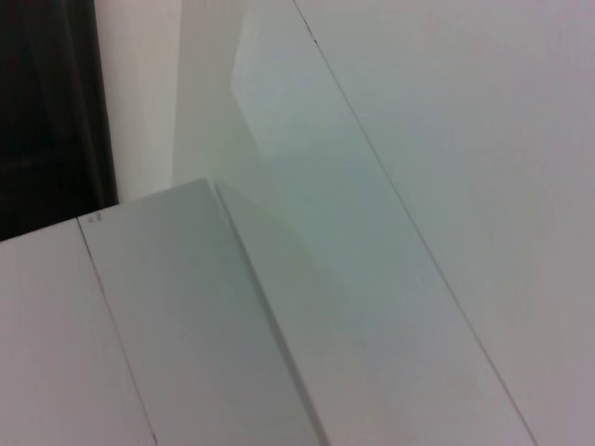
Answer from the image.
Q: How far would I have to move to get from the surface at (304, 321) to the surface at (205, 319) in a straight line?
A: ~0.31 m.
Q: Quick one: depth of the surface at (299, 258)?
A: ~1.12 m.
Q: How far into the scene is the surface at (35, 258), counting from the camera?
A: ~1.38 m.
Q: How far is the surface at (35, 258) located from the surface at (337, 359)?
A: ~0.80 m.
Q: how far away is the surface at (205, 319) from the camera in this shot
A: ~1.38 m.
Q: I'm trying to tell which is farther from the camera, the surface at (337, 359) or the surface at (36, 429).
A: The surface at (36, 429).
Q: The surface at (304, 321) is how far from the camera?
A: ~1.19 m.
Q: The surface at (196, 419) is how far from the camera?
A: ~1.30 m.
